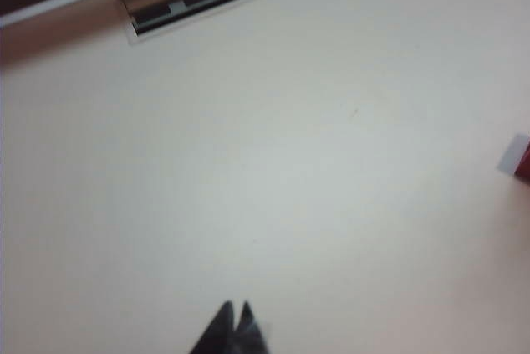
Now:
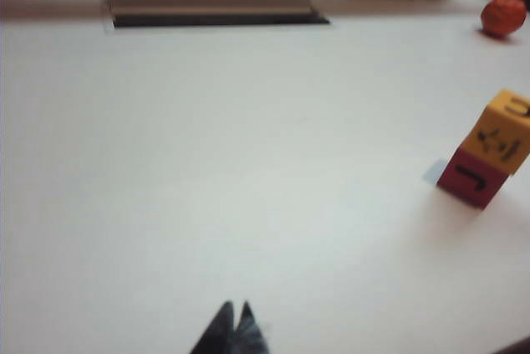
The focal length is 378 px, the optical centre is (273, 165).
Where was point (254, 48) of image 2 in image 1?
[284, 20]
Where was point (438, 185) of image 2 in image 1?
[516, 175]
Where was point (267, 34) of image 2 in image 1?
out of view
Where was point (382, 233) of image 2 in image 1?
[456, 253]
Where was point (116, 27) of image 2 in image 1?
[139, 32]
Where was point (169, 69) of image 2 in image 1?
[202, 77]
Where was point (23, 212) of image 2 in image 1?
[113, 290]
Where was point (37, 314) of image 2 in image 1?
out of view
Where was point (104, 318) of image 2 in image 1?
out of view
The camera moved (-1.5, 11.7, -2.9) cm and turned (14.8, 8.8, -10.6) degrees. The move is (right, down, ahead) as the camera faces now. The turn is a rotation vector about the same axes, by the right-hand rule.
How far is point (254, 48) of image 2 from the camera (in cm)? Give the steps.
Same point in image 1: (284, 20)
Lens distortion: small
Corrected for the turn = (284, 20) rotated by (-14.8, -8.8, 10.6) degrees = (243, 122)
Disparity in y = 122 - 48 = 74 px
Pixels from centre = 122 - 165 = -43 px
Depth = (focal length * move down - pixels from centre * move ahead) / disparity = (378 * 11.7 - (-43) * (-2.9)) / 74 = (4422.6 - 124.7) / 74 = 4297.9 / 74 = 58.1 cm
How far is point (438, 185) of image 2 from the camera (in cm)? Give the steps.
Same point in image 1: (516, 175)
Lens distortion: small
Corrected for the turn = (516, 175) rotated by (-14.8, -8.8, 10.6) degrees = (437, 309)
Disparity in y = 309 - 185 = 124 px
Pixels from centre = 309 - 165 = 144 px
Depth = (focal length * move down - pixels from centre * move ahead) / disparity = (378 * 11.7 - 144 * (-2.9)) / 124 = (4422.6 - (-417.6)) / 124 = 4840.2 / 124 = 39.0 cm
